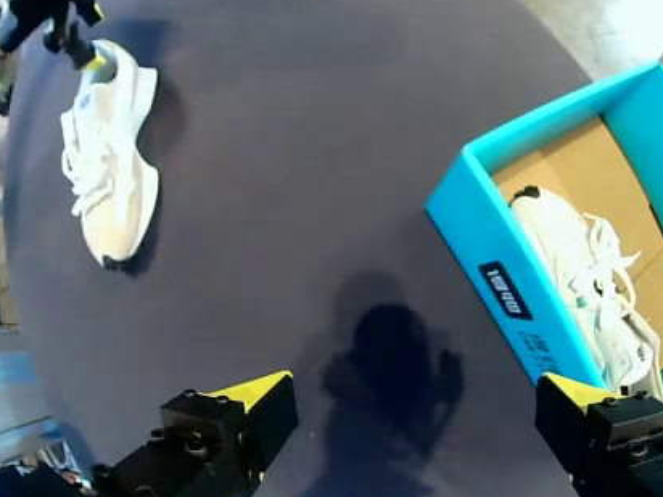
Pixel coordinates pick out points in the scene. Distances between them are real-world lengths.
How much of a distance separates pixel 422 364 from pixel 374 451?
0.359 feet

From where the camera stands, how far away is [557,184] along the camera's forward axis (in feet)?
1.047

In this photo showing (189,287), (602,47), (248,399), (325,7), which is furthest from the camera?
(602,47)

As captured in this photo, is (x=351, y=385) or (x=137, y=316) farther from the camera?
(x=137, y=316)

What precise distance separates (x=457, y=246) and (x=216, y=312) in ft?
0.841

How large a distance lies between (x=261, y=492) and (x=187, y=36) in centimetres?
61.1

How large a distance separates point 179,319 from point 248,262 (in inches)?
4.18

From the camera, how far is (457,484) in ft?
0.955

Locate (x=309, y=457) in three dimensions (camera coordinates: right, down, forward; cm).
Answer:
(-3.6, 22.0, 31.4)

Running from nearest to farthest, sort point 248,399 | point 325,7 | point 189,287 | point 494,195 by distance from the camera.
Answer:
point 248,399 < point 494,195 < point 189,287 < point 325,7

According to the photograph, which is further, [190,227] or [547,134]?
[190,227]

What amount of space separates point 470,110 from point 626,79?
185 mm

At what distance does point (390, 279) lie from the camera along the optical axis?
33.1 cm

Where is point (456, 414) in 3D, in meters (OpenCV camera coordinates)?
(0.121, 0.174, 0.304)

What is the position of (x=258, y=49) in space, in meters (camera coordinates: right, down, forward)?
(-0.113, -0.259, 0.390)

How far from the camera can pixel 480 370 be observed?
1.008ft

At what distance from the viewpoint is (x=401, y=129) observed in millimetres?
352

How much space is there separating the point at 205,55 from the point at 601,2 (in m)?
2.404

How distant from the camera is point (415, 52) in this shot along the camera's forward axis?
14.43 inches

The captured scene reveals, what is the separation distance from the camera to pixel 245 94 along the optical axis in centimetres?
38.0

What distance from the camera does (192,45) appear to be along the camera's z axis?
40.5 cm

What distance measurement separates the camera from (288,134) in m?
0.365
